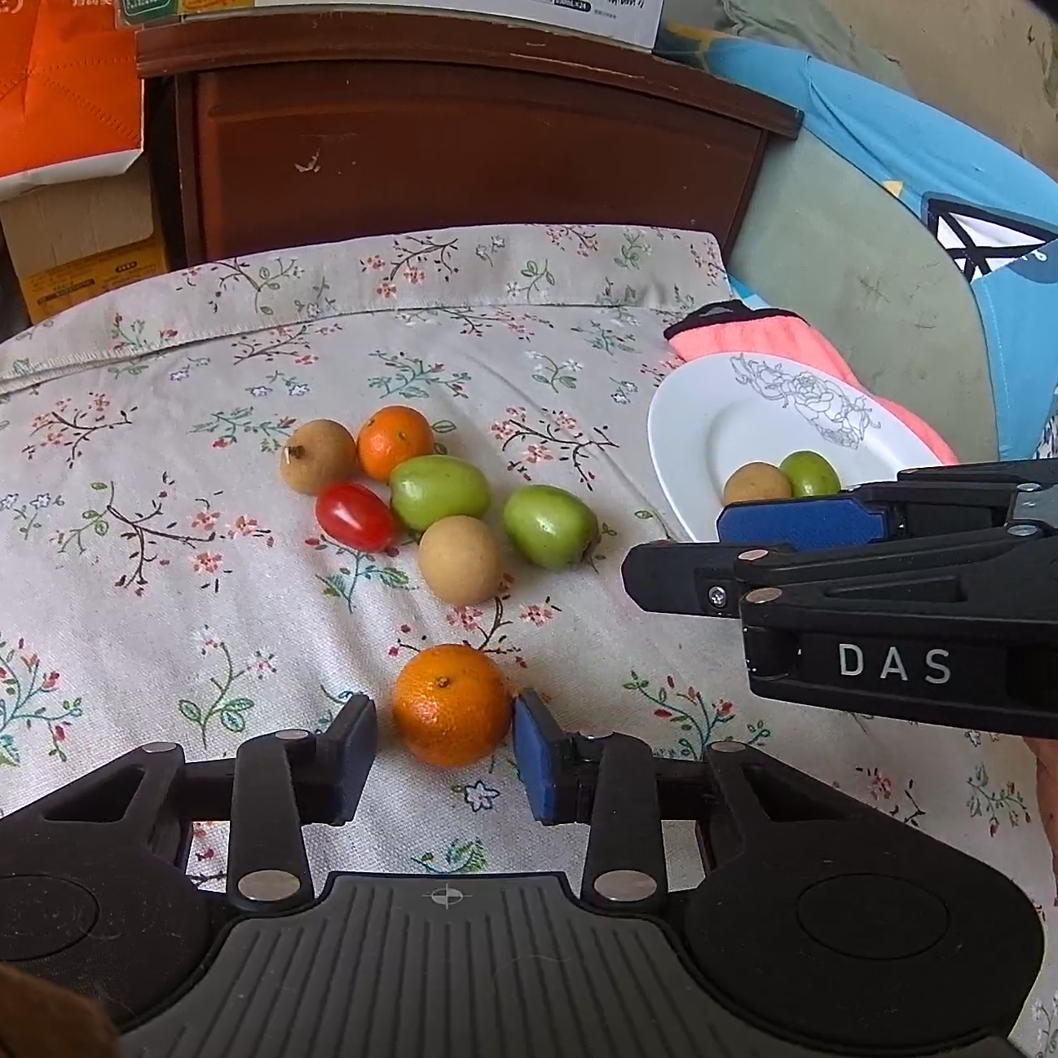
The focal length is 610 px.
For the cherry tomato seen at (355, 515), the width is 21 mm.
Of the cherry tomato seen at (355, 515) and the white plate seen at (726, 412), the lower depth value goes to the cherry tomato.
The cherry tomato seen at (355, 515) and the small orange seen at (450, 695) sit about 82 mm from each other.
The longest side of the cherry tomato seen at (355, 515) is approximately 31 mm.
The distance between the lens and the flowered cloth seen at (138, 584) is 194 mm.
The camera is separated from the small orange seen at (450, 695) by 148 mm.
